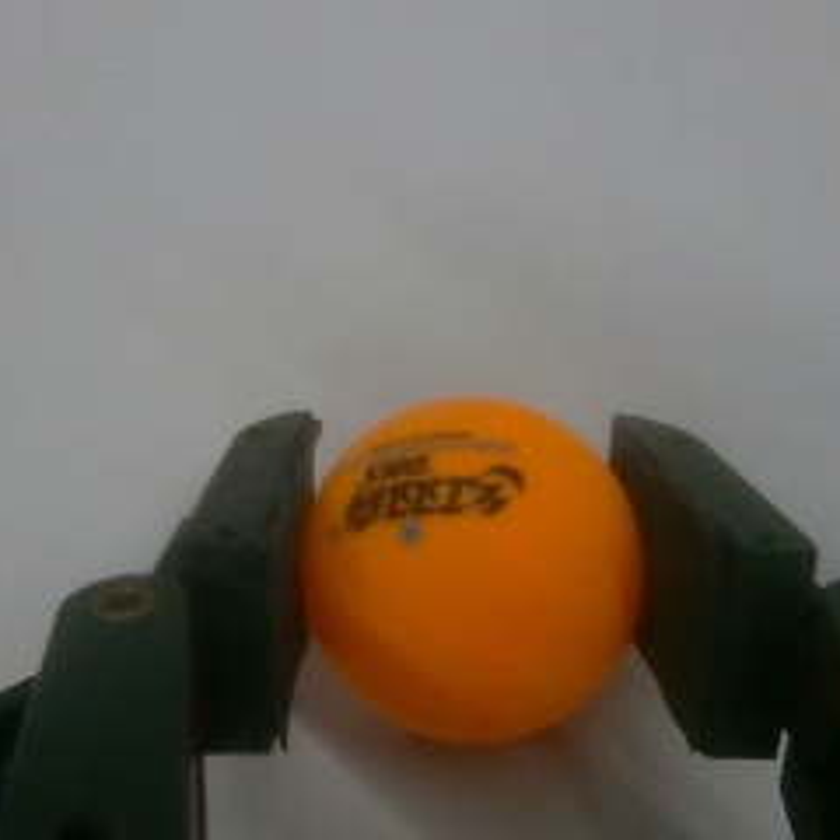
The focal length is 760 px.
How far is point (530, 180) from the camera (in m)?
0.159
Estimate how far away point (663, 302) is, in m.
0.143
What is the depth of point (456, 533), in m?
0.068
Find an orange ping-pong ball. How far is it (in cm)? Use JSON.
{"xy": [463, 565], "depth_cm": 6.8}
